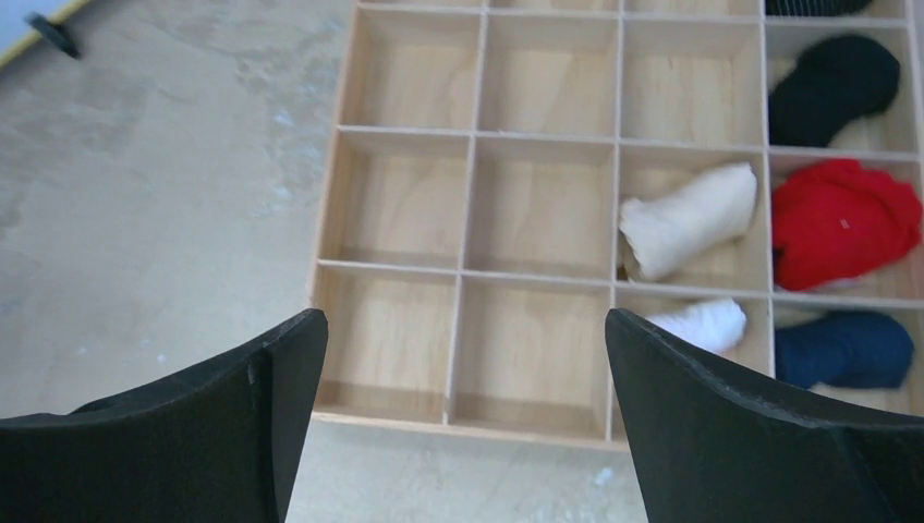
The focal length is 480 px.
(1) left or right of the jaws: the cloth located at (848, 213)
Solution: right
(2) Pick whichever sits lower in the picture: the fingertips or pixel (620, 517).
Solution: pixel (620, 517)
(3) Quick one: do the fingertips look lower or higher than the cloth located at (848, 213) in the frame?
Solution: lower
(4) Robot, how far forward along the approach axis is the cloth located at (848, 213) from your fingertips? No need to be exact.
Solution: 6 in
